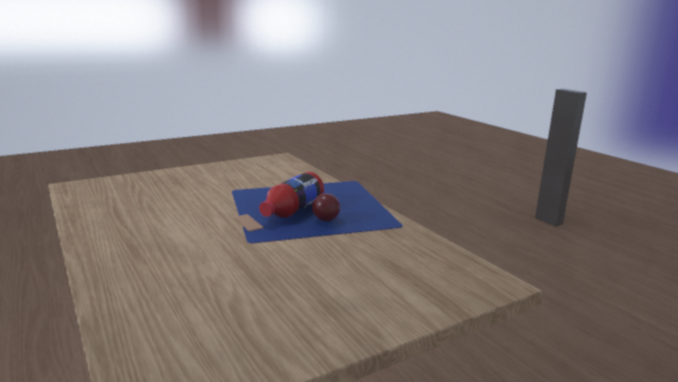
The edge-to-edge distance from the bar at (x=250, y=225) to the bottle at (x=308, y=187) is 1.9 cm.
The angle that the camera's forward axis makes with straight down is 70 degrees.
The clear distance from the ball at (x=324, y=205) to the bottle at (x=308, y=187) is 2.4 cm.
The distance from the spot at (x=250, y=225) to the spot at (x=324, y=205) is 15.2 cm.
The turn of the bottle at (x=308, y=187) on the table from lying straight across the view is 60 degrees.
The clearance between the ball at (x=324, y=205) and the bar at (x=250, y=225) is 10.6 cm.
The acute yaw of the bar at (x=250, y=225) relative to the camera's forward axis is 33 degrees.
